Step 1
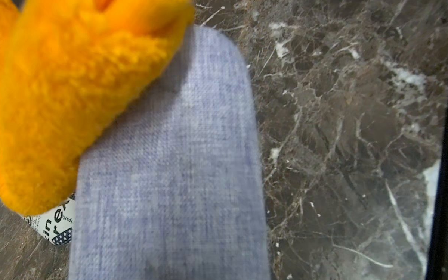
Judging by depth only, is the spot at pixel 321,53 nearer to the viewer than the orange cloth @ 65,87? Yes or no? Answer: No
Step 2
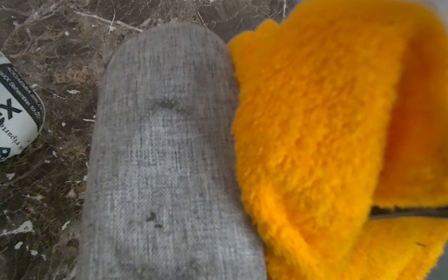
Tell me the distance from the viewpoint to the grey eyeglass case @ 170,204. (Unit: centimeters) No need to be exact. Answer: 8
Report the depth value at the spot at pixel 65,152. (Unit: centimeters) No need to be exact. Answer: 17
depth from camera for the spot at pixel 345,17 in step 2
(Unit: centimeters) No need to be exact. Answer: 7
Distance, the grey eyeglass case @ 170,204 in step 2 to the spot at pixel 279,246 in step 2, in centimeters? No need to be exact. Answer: 3
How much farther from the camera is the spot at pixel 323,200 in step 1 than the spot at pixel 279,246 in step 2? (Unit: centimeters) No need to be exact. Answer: 10
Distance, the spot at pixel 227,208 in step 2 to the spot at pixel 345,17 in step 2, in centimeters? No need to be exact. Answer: 5
